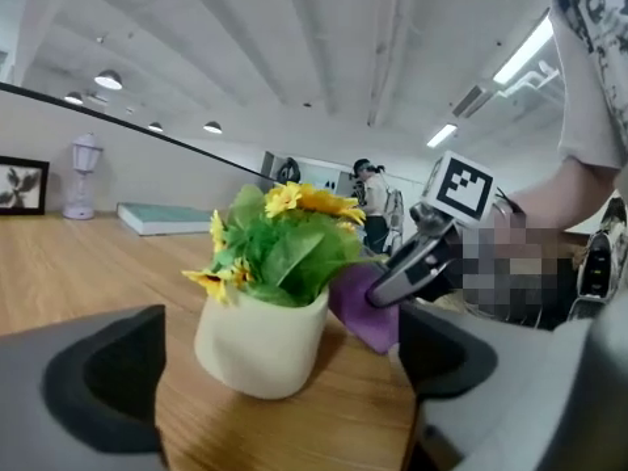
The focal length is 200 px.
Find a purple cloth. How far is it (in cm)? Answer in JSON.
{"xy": [374, 326], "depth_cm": 19.4}
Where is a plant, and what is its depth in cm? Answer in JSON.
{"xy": [281, 244], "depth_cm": 14.3}
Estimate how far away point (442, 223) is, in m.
0.167
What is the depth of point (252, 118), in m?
5.712
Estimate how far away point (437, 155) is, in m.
4.488
